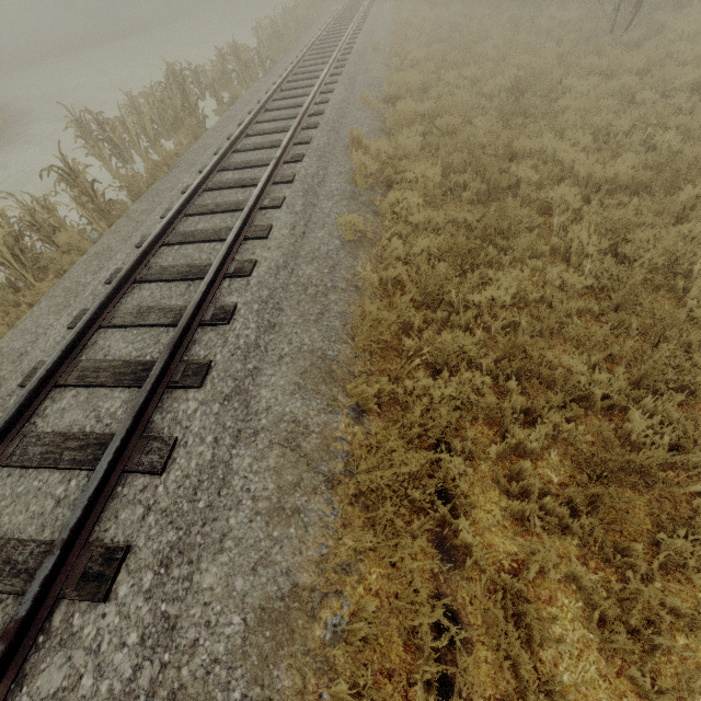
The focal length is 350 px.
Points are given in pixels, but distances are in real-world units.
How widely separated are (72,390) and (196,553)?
2724 millimetres

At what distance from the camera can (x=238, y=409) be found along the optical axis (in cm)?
385

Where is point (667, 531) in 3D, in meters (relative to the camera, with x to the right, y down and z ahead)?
(2.58, 1.48, 2.85)

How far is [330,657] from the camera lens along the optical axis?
2625 mm

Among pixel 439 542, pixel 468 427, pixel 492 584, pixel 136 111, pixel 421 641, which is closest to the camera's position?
pixel 421 641

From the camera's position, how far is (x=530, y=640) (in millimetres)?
2709

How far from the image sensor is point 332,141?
8516mm

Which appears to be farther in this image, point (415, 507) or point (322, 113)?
point (322, 113)

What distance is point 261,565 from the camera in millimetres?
2873

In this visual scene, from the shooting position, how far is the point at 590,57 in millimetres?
9680

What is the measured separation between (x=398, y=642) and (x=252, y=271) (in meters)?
4.71

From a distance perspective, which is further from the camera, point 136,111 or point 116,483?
point 136,111

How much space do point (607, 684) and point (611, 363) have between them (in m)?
3.09

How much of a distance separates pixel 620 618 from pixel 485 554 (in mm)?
1029

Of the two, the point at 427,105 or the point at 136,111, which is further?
the point at 136,111

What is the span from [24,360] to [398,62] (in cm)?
1467

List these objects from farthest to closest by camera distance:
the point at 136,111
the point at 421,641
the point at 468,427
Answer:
the point at 136,111, the point at 468,427, the point at 421,641

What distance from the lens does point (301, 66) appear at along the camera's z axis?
1363 cm

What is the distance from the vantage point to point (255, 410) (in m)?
3.87

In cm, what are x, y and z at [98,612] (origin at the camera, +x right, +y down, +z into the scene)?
(-194, 201, 269)

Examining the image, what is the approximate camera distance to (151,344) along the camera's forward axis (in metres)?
4.59
